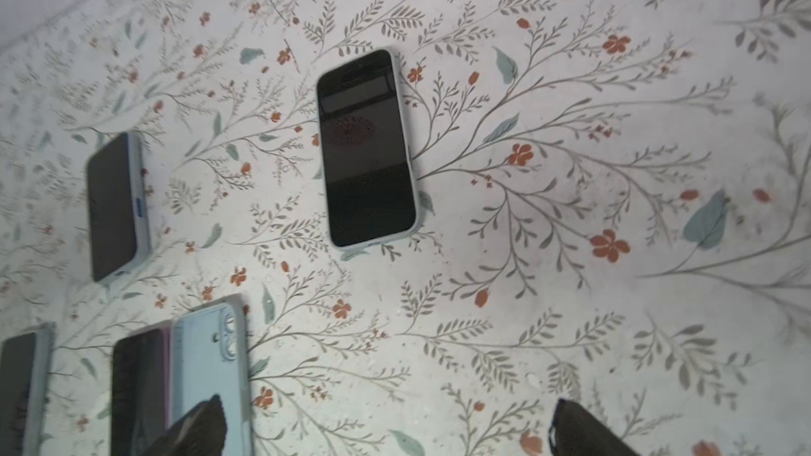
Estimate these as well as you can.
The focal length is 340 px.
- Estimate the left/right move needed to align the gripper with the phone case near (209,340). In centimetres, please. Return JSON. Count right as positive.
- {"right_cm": -15.2}
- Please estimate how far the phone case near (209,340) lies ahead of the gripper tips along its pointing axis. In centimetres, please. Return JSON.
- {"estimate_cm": 15.7}
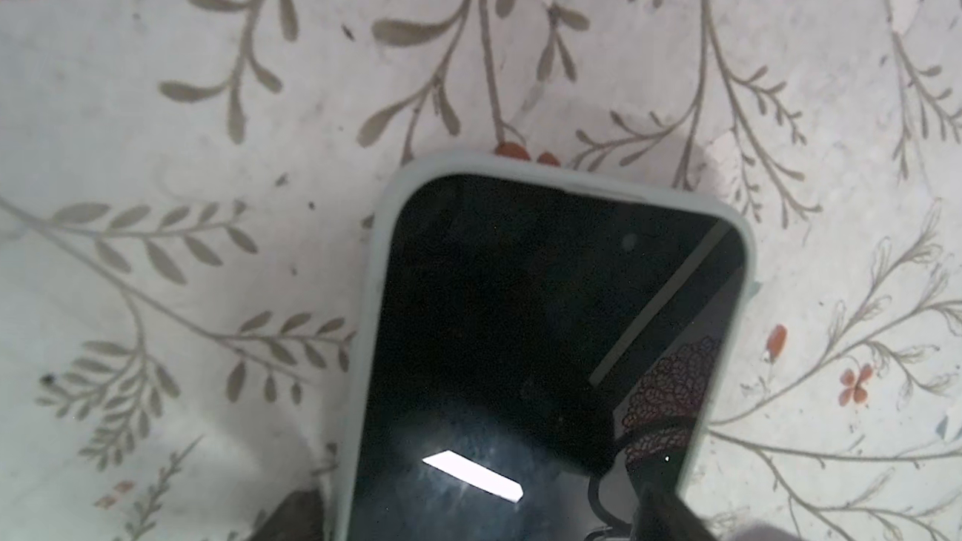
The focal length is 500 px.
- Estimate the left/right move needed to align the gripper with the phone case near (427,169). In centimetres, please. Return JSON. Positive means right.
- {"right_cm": -0.8}
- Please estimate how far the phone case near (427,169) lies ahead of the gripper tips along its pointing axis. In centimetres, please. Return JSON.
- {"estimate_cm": 1.9}
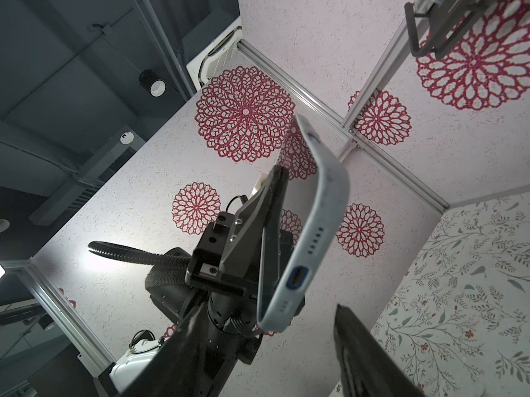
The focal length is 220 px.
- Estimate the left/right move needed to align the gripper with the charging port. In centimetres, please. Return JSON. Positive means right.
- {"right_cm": 1.0}
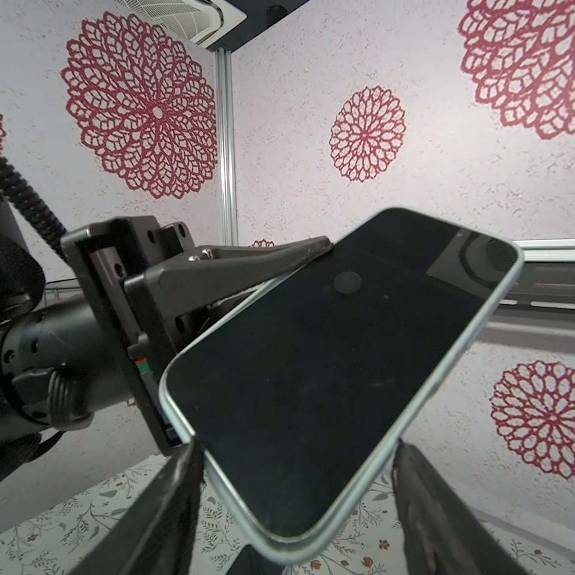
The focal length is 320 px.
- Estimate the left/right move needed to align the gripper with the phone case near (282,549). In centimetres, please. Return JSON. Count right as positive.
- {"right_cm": -0.3}
